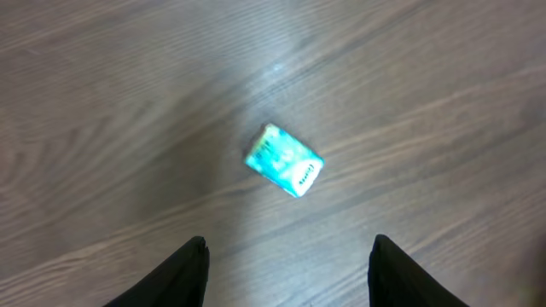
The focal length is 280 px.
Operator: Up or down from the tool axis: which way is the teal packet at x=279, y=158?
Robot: Down.
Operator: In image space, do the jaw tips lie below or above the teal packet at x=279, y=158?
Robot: Below.
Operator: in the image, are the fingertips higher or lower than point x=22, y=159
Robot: Lower.
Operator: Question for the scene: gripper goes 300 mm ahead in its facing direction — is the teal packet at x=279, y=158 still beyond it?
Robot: No.
